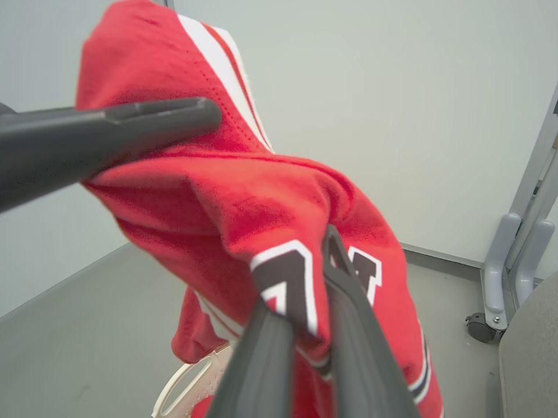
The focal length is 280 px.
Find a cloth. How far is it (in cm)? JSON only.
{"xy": [225, 206], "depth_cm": 8.3}
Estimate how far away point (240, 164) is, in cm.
9.4
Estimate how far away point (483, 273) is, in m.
0.709
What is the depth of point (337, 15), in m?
0.633
